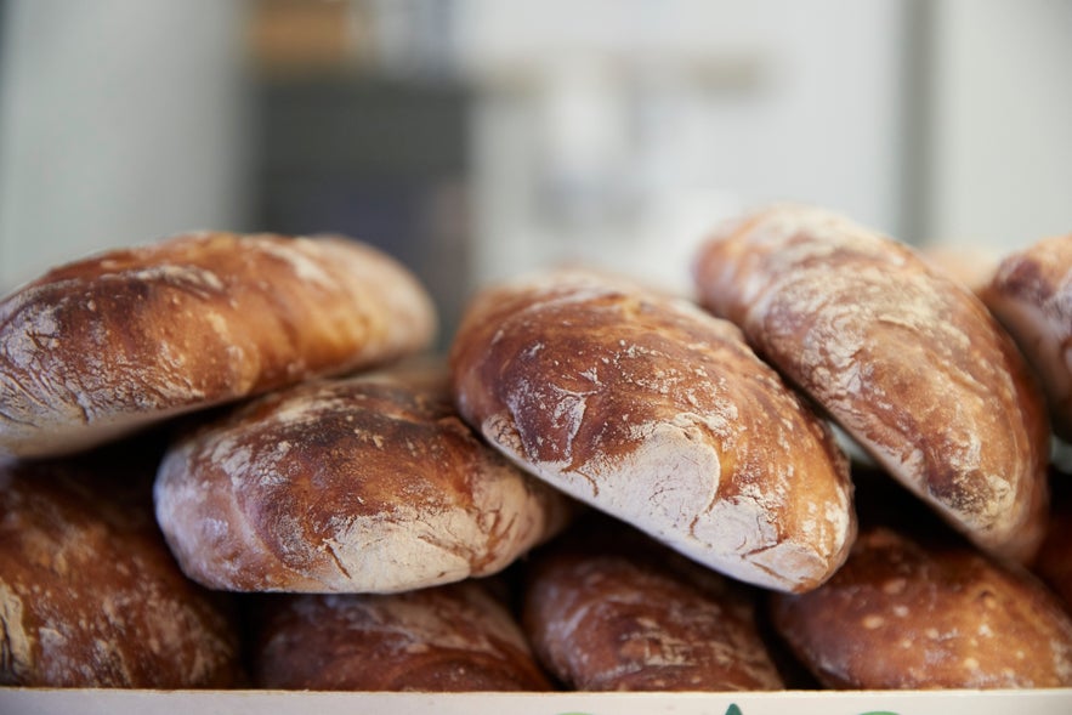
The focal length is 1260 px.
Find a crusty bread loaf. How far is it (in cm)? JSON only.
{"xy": [349, 491], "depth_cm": 45.4}
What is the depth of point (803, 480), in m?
0.45
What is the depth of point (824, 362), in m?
0.46
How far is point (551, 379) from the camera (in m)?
0.46
